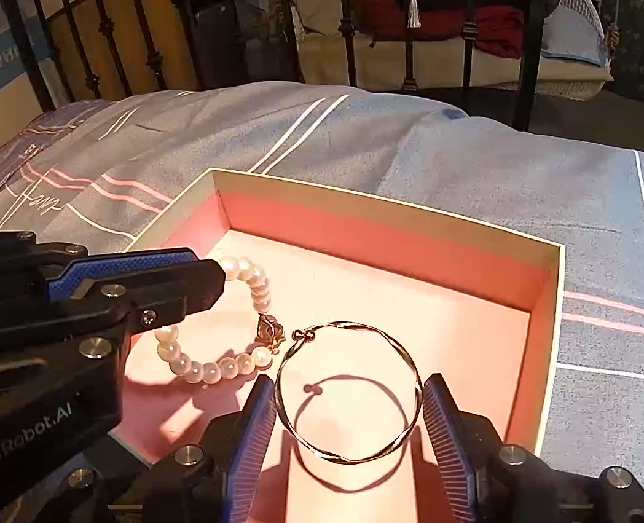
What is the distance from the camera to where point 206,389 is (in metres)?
0.170

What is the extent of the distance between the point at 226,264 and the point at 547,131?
1495 mm

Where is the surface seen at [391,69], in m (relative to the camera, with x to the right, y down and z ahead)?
(0.201, -0.591, 1.039)

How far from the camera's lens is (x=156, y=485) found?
0.063m

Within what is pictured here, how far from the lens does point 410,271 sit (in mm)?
198

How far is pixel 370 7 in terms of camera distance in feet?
3.269

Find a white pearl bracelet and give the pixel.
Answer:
(208, 370)

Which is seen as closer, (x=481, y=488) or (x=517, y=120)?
(x=481, y=488)

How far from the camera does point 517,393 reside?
146mm

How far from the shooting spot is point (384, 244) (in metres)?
0.194

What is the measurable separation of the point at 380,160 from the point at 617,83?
2.139 meters

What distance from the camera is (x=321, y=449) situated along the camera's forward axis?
144mm

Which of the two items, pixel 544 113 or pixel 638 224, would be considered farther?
pixel 544 113

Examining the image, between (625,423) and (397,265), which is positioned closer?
(625,423)

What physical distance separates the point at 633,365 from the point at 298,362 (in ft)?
0.567

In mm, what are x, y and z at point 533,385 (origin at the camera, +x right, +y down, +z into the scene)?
(80, 46, 122)

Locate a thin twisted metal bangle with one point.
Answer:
[348,391]

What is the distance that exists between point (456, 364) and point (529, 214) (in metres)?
0.120

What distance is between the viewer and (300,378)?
6.67 inches
